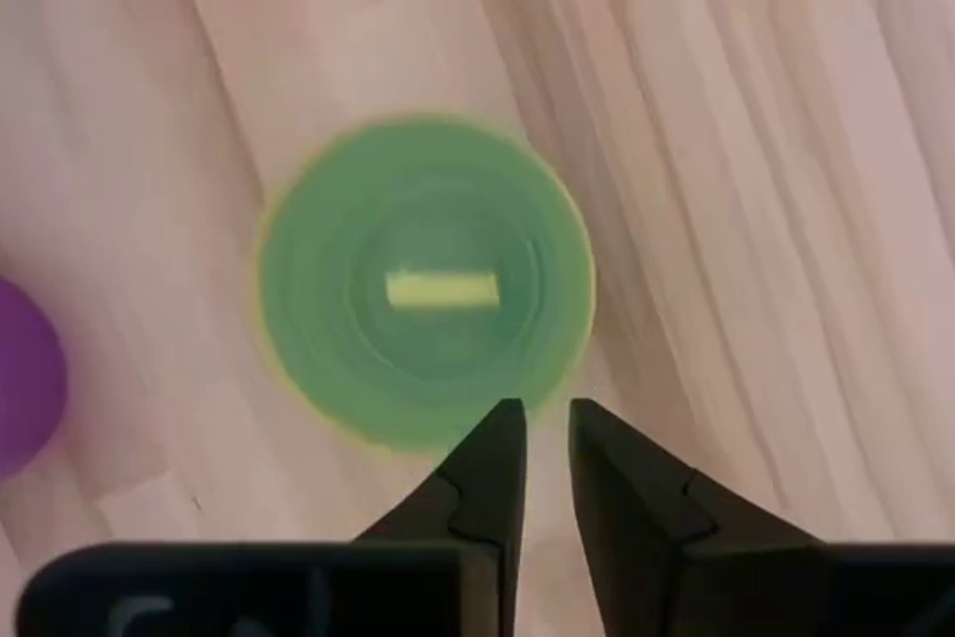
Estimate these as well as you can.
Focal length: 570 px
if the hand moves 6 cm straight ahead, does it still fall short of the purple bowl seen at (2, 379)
Yes.
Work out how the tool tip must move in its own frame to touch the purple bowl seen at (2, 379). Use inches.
left: 9.1 / down: 2.2 / forward: 5.1
